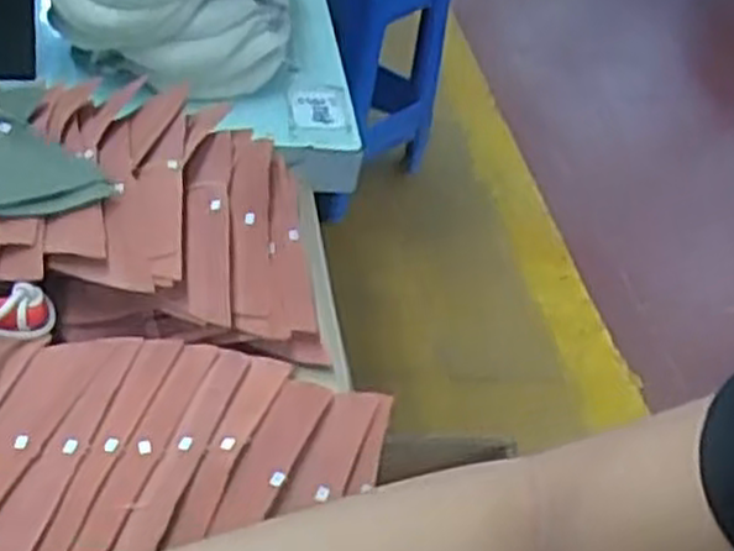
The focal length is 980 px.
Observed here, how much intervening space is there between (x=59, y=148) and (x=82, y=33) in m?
0.14

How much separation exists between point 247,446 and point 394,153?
1.51m

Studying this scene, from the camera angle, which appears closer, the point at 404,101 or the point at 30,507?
the point at 30,507

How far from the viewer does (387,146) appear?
194.2 cm

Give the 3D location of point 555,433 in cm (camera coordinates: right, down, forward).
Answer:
(31.6, 26.9, 172.8)

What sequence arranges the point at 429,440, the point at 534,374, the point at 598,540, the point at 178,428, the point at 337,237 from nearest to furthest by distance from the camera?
the point at 598,540
the point at 178,428
the point at 429,440
the point at 534,374
the point at 337,237

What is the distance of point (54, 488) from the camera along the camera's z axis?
1.460ft

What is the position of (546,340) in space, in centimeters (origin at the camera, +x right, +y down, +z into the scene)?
(30.6, 11.2, 174.9)

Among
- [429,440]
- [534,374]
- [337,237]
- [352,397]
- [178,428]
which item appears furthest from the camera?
[337,237]

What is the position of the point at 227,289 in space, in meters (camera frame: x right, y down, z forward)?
(-0.080, 0.008, 0.555)

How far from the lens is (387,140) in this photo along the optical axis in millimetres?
1929

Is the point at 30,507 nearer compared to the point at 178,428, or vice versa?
the point at 30,507

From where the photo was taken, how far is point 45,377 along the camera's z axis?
0.49 metres

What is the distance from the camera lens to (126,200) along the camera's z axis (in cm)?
55.1

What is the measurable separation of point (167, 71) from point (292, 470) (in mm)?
337

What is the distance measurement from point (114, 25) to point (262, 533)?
41.9cm

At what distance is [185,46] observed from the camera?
0.69 meters

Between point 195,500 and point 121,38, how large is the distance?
35.9 centimetres

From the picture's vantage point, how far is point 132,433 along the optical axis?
0.47 meters

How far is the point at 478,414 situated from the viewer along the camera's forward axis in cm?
164.3

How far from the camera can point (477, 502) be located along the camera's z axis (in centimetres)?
37.2

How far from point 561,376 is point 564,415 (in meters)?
0.08

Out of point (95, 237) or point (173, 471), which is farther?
point (95, 237)
